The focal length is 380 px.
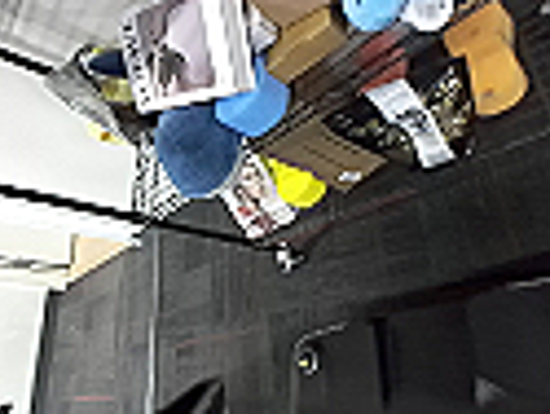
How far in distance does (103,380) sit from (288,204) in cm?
184.3

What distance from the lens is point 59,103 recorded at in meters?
1.141

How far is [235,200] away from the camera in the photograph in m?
1.120

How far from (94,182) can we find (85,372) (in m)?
1.472

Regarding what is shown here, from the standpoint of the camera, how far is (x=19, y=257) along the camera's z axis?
9.067ft

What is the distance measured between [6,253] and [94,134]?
227.8cm

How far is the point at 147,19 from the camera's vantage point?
62.4 centimetres

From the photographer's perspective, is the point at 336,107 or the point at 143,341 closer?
the point at 336,107

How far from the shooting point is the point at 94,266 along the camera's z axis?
2.692 metres

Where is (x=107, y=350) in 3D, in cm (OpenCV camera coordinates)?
(-97.2, 83.5, 226.0)

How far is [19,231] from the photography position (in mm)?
2771

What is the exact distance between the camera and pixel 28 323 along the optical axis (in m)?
2.848

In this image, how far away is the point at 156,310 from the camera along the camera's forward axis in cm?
199.3

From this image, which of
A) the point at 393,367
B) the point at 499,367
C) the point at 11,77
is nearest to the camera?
the point at 499,367

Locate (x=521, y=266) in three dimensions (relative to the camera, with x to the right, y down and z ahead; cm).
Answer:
(54.8, 13.2, 83.0)

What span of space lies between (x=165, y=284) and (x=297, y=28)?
5.562ft

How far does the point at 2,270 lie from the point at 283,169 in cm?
260.2

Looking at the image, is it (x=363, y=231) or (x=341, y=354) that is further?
(x=363, y=231)

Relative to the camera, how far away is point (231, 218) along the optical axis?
168.7 centimetres

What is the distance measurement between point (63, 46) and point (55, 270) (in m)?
2.485

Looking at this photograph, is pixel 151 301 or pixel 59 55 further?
pixel 151 301

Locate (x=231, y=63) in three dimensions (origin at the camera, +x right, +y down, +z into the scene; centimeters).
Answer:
(-6.1, -20.0, 54.3)

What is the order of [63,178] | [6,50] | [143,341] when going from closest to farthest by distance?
[6,50] < [63,178] < [143,341]
